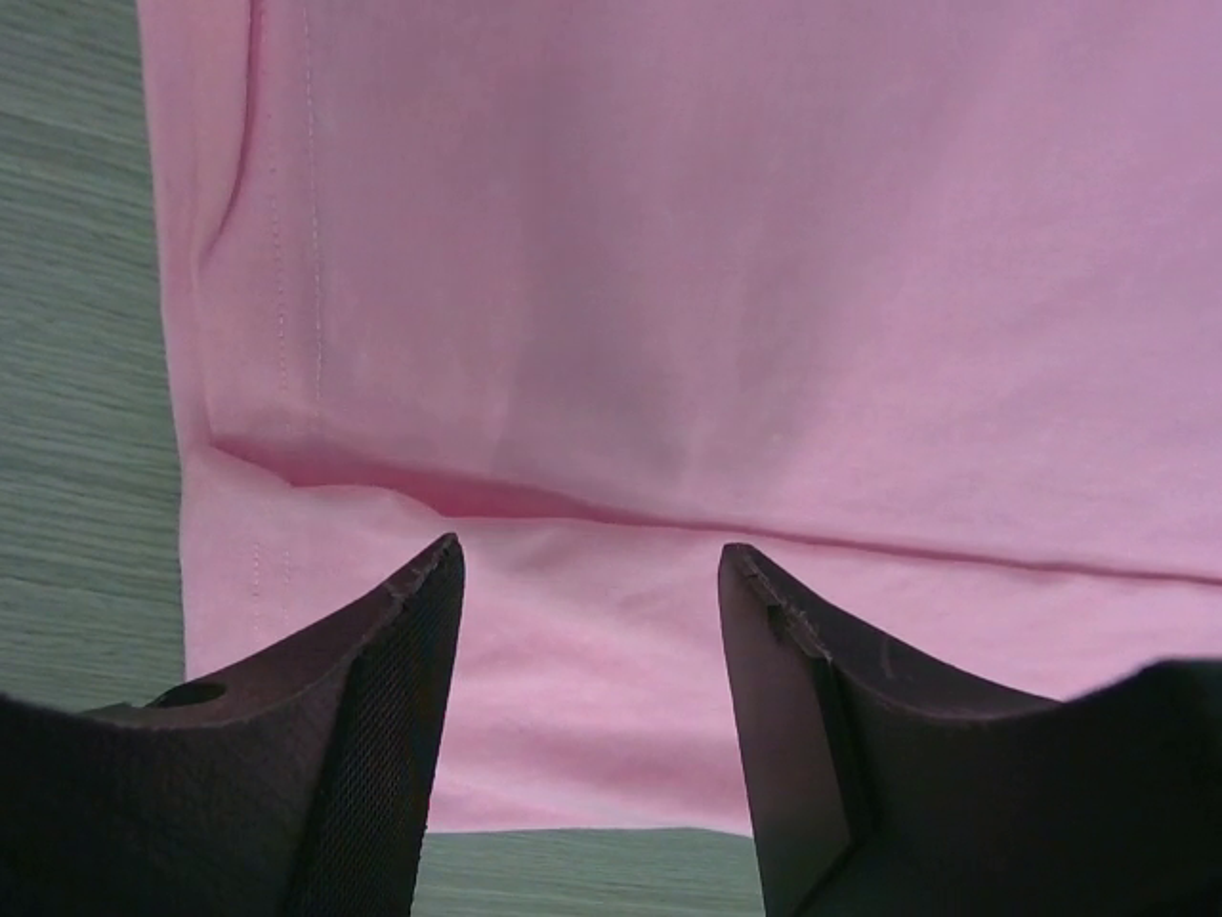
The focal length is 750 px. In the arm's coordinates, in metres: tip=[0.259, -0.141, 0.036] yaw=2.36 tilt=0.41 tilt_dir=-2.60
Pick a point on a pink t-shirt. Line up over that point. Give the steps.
Pink t-shirt: pixel (608, 291)
Spot straight below the gripper: (585, 494)
Gap right in the image ~ 0.004 m
Gap up in the image ~ 0.047 m
Image right, in the arm's axes = (cos(yaw), sin(yaw)) = (cos(2.36), sin(2.36)) = (-0.710, 0.704)
Image up, in the arm's axes = (-sin(yaw), cos(yaw)) = (-0.704, -0.710)
Move = gap right * image right + gap up * image up = 0.004 * (-0.710, 0.704) + 0.047 * (-0.704, -0.710) = (-0.036, -0.031) m
New position = tip + move = (0.259, -0.141) + (-0.036, -0.031) = (0.223, -0.172) m
Distance to move = sqrt((-0.036)**2 + (-0.031)**2) = 0.048 m
Lined up already (within 0.02 m)? 0.048 >= 0.02, so no
